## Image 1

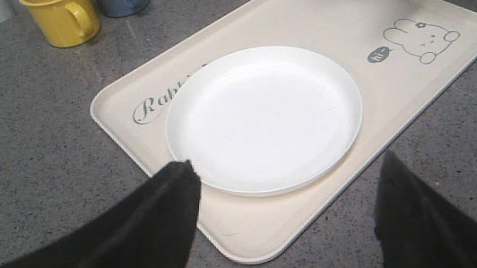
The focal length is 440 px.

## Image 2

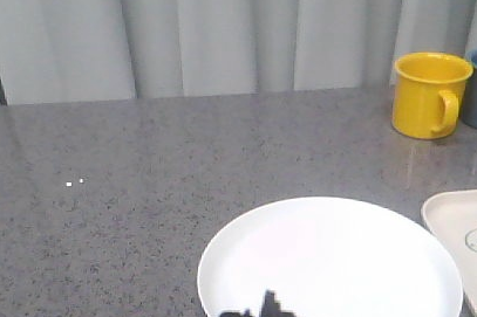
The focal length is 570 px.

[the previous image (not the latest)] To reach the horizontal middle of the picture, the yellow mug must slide right.
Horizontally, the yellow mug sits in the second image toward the right.
